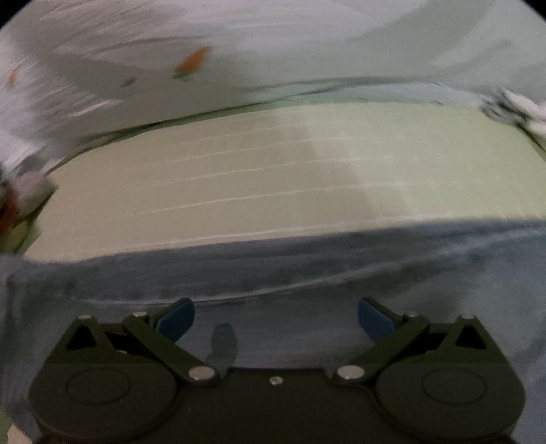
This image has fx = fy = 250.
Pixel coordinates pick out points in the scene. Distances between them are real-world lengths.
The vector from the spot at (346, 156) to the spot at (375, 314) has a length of 0.192 m.
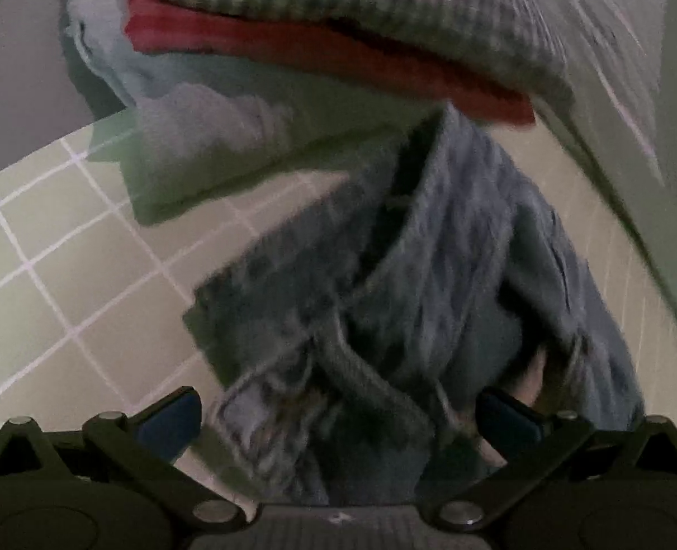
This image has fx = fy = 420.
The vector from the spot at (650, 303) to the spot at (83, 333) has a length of 0.571 m.
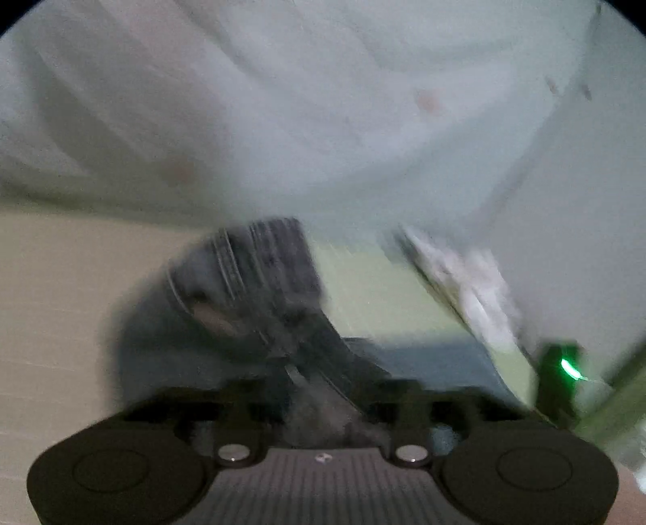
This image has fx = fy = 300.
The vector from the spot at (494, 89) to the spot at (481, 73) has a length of 0.068 m.
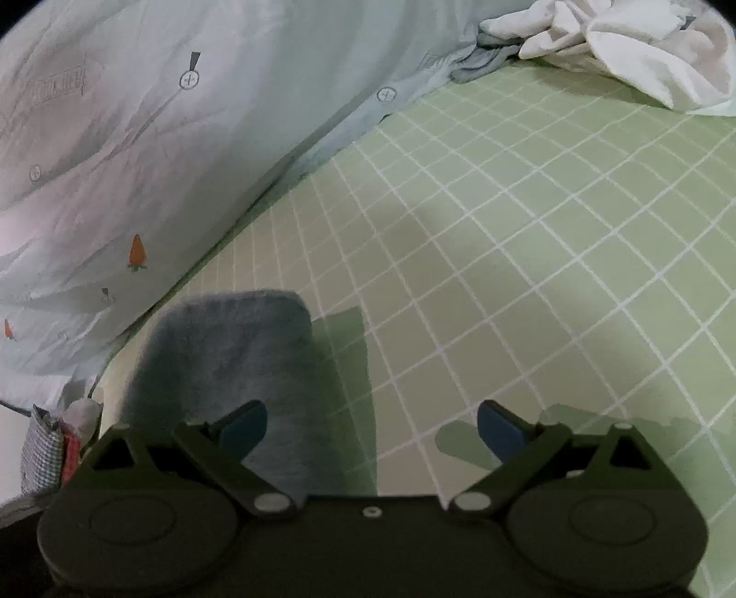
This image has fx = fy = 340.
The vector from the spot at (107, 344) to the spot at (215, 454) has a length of 0.530 m.
